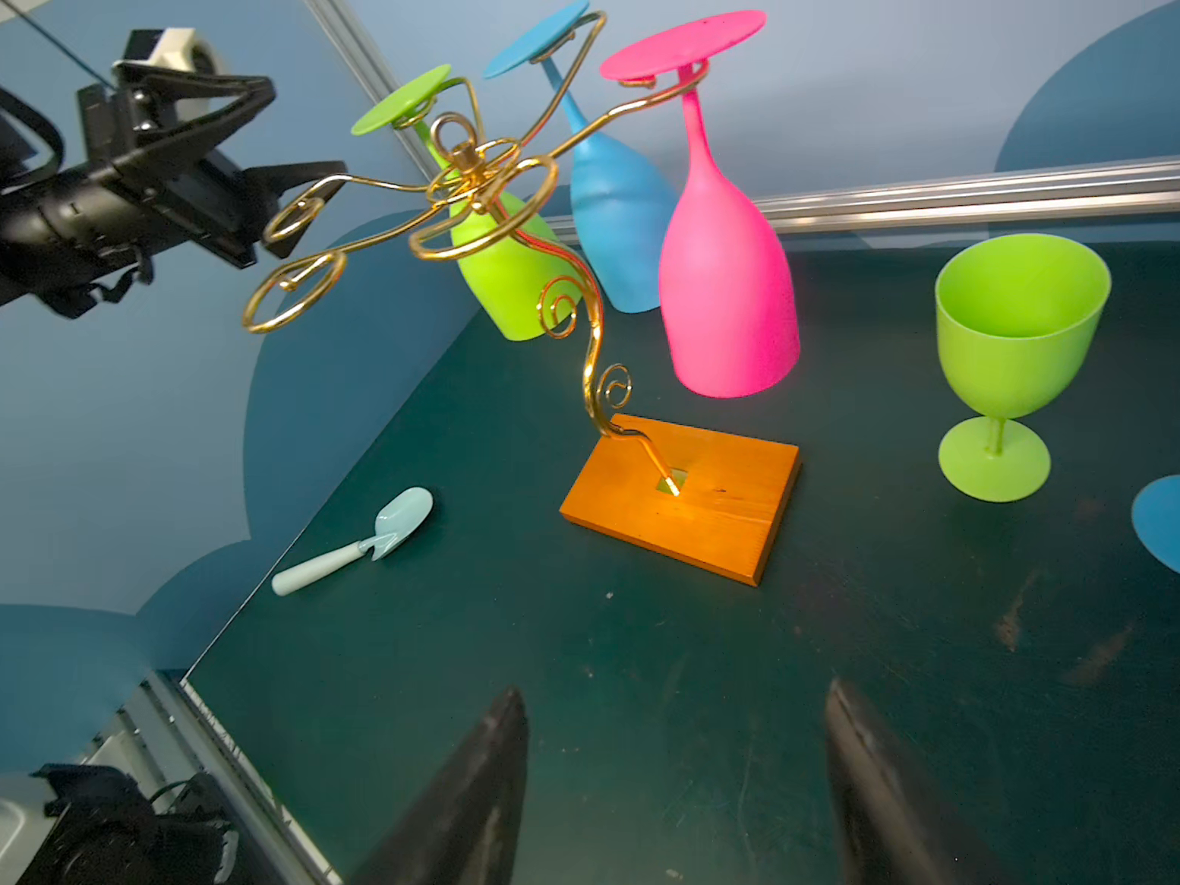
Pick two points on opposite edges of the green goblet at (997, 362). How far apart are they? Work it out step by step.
Real size ≈ 18.2 cm
Edges: (956, 487), (1040, 234)
Size in the image = sqrt((1040 - 956)^2 + (487 - 234)^2) = 267 px
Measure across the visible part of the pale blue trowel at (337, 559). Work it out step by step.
Real size ≈ 20.5 cm
Edges: (283, 595), (432, 498)
Size in the image = sqrt((432 - 283)^2 + (595 - 498)^2) = 178 px
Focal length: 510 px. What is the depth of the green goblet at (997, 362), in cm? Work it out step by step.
Depth = focal length * real size / size in the image = 510 * 18.2 / 267 = 34.8 cm
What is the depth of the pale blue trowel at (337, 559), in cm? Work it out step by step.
Depth = focal length * real size / size in the image = 510 * 20.5 / 178 = 58.7 cm
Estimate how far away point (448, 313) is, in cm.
88.7
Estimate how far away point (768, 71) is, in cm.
52.5
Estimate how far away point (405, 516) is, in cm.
61.5
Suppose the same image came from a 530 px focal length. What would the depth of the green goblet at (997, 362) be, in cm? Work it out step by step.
Depth = focal length * real size / size in the image = 530 * 18.2 / 267 = 36.1 cm
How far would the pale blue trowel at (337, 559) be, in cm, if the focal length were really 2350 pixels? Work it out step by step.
Depth = focal length * real size / size in the image = 2350 * 20.5 / 178 = 270.6 cm
